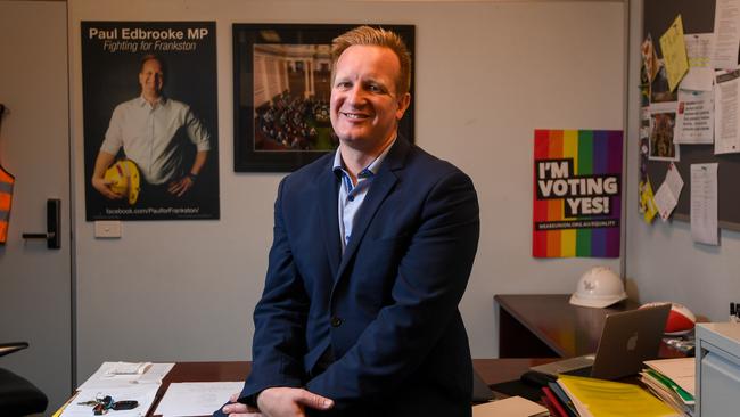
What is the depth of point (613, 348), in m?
2.045
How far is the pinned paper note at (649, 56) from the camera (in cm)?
328.7
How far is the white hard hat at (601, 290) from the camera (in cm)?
336.7
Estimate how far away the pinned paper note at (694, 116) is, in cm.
282.4
